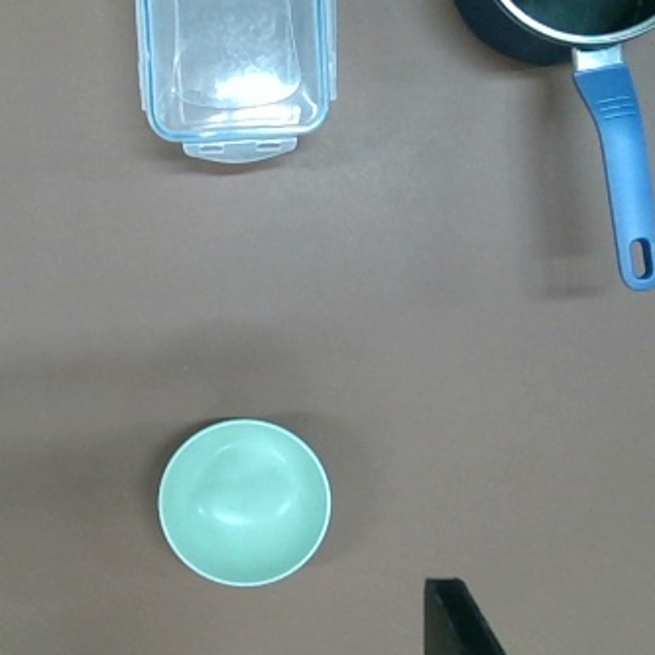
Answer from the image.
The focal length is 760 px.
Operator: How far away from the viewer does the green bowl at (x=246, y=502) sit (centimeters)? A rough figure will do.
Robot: 63 centimeters
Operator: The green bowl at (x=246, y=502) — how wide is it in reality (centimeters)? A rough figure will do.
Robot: 14 centimeters
